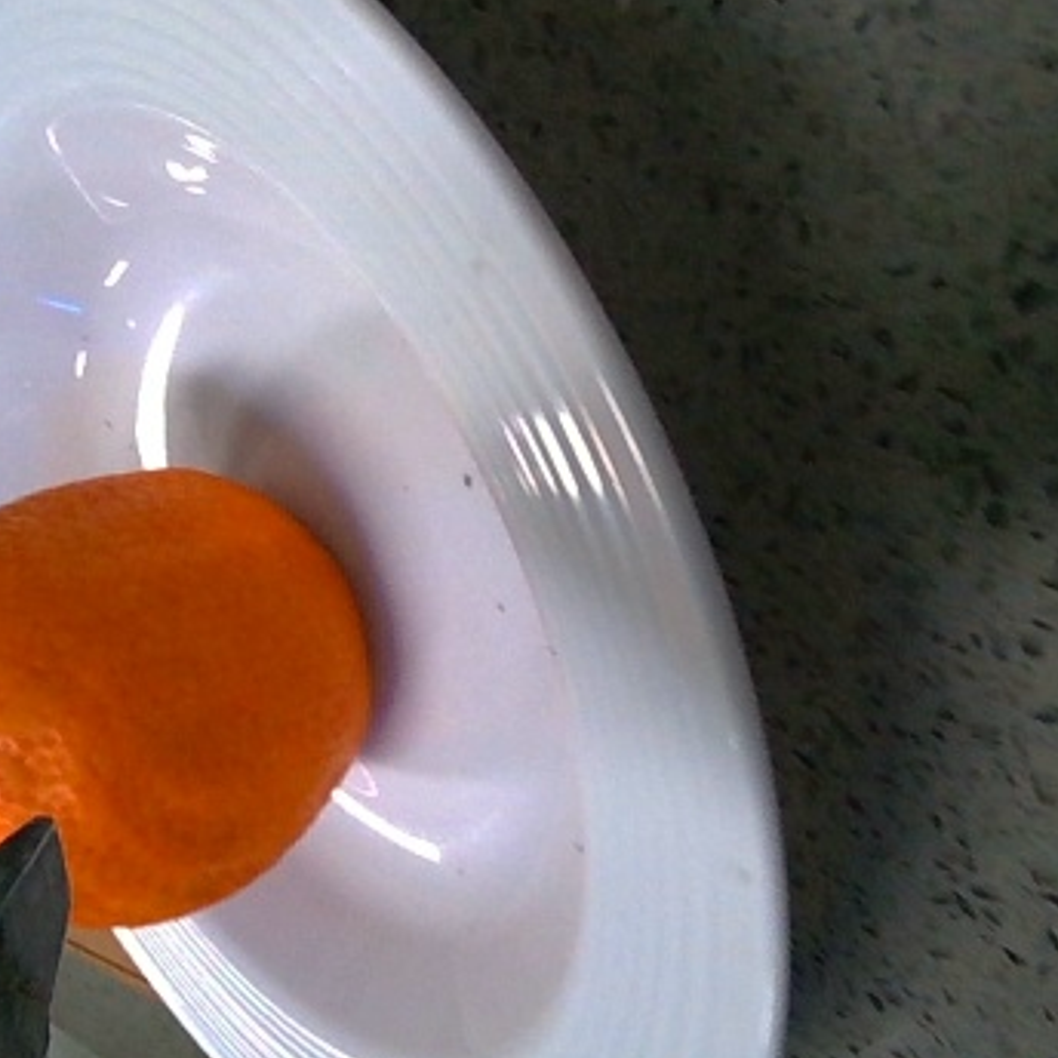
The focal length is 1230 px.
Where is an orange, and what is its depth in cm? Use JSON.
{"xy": [124, 659], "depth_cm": 16.8}
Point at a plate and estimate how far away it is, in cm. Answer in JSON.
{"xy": [179, 213], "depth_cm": 17.8}
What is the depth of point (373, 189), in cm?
11.6
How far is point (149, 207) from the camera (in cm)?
17.9
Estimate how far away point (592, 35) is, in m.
0.131
